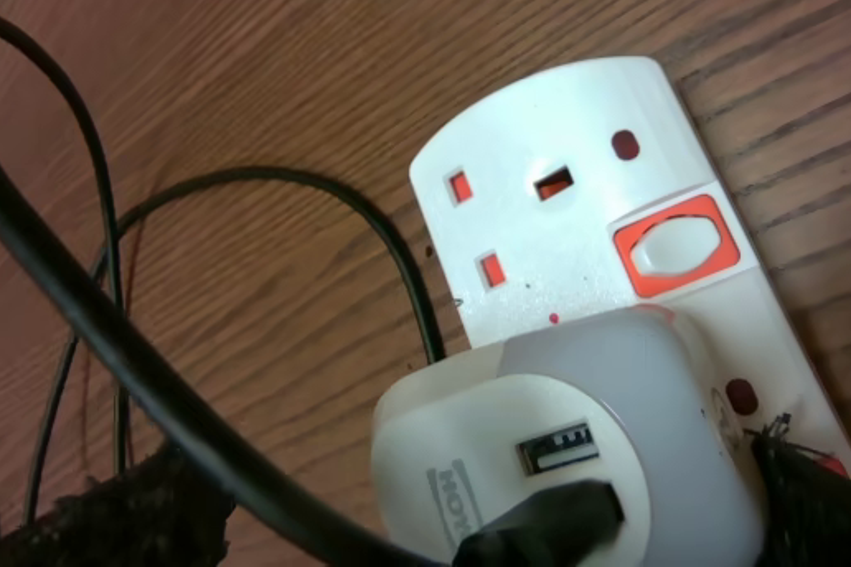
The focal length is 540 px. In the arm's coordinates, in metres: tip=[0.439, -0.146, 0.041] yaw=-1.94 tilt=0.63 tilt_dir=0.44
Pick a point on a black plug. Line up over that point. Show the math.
Black plug: at (545, 526)
Going straight down, the gripper lands at: (490, 464)
Error right in the picture ≈ 0.019 m
Error up in the picture ≈ 0.003 m
Picture right, in the arm's axes = (cos(yaw), sin(yaw)) = (cos(-1.94), sin(-1.94)) = (-0.361, -0.933)
Picture up, in the arm's axes = (-sin(yaw), cos(yaw)) = (0.933, -0.361)
Move = error right * picture right + error up * picture up = 0.019 * (-0.361, -0.933) + 0.003 * (0.933, -0.361) = (-0.004, -0.019) m
Target = tip + move = (0.439, -0.146) + (-0.004, -0.019) = (0.435, -0.165) m
Length of the move = sqrt((-0.004)^2 + (-0.019)^2) = 0.019 m
Already lined up (within 0.02 m)? 0.019 < 0.02, so yes
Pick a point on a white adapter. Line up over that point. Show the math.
White adapter: at (662, 393)
Going straight down, the gripper lands at: (490, 464)
Error right in the picture ≈ 0.030 m
Error up in the picture ≈ 0.017 m
Picture right, in the arm's axes = (cos(yaw), sin(yaw)) = (cos(-1.94), sin(-1.94)) = (-0.361, -0.933)
Picture up, in the arm's axes = (-sin(yaw), cos(yaw)) = (0.933, -0.361)
Move = error right * picture right + error up * picture up = 0.030 * (-0.361, -0.933) + 0.017 * (0.933, -0.361) = (0.005, -0.034) m
Target = tip + move = (0.439, -0.146) + (0.005, -0.034) = (0.444, -0.180) m
Length of the move = sqrt(0.005^2 + (-0.034)^2) = 0.034 m
Already lined up (within 0.02 m)? 0.034 >= 0.02, so no
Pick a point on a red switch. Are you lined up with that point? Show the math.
Red switch: at (678, 249)
Going straight down, the gripper lands at: (490, 464)
Error right in the picture ≈ 0.027 m
Error up in the picture ≈ 0.038 m
Picture right, in the arm's axes = (cos(yaw), sin(yaw)) = (cos(-1.94), sin(-1.94)) = (-0.361, -0.933)
Picture up, in the arm's axes = (-sin(yaw), cos(yaw)) = (0.933, -0.361)
Move = error right * picture right + error up * picture up = 0.027 * (-0.361, -0.933) + 0.038 * (0.933, -0.361) = (0.026, -0.039) m
Target = tip + move = (0.439, -0.146) + (0.026, -0.039) = (0.465, -0.185) m
Length of the move = sqrt(0.026^2 + (-0.039)^2) = 0.047 m
Lined up (within 0.02 m)? 0.047 >= 0.02, so no
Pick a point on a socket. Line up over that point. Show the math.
Socket: at (530, 155)
Going straight down, the gripper lands at: (490, 464)
Error right in the picture ≈ -0.005 m (measured in the arm's xy plane; from this camera angle, the point appears right of the landing spot)
Error up in the picture ≈ 0.059 m
Picture right, in the arm's axes = (cos(yaw), sin(yaw)) = (cos(-1.94), sin(-1.94)) = (-0.361, -0.933)
Picture up, in the arm's axes = (-sin(yaw), cos(yaw)) = (0.933, -0.361)
Move = error right * picture right + error up * picture up = -0.005 * (-0.361, -0.933) + 0.059 * (0.933, -0.361) = (0.057, -0.017) m
Target = tip + move = (0.439, -0.146) + (0.057, -0.017) = (0.496, -0.163) m
Length of the move = sqrt(0.057^2 + (-0.017)^2) = 0.059 m
Already lined up (within 0.02 m)? 0.059 >= 0.02, so no
